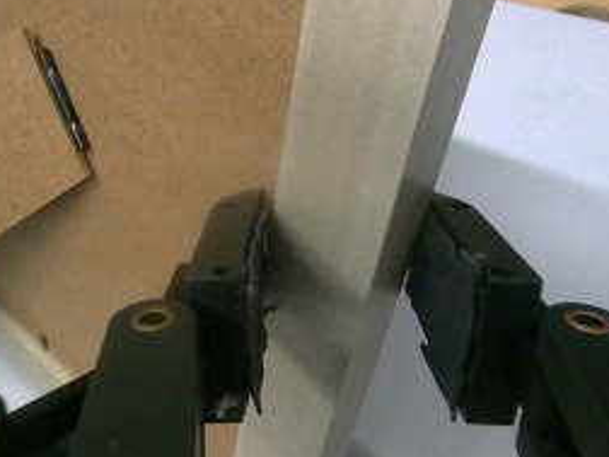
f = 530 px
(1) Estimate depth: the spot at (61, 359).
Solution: 21.0 cm
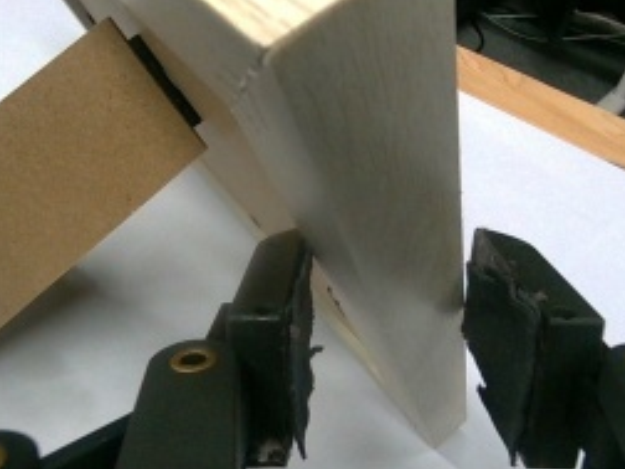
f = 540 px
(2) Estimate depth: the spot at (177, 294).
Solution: 24.9 cm
